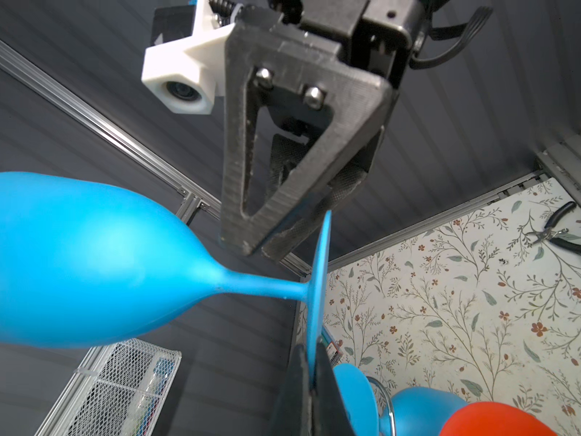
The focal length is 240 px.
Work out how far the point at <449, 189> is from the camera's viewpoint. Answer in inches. 23.3
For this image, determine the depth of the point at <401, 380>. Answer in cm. 47.1
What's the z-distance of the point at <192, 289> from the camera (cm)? 12.0
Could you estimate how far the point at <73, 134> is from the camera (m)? 0.594
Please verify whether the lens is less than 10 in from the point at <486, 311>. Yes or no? No.
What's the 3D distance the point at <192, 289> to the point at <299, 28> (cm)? 11.9
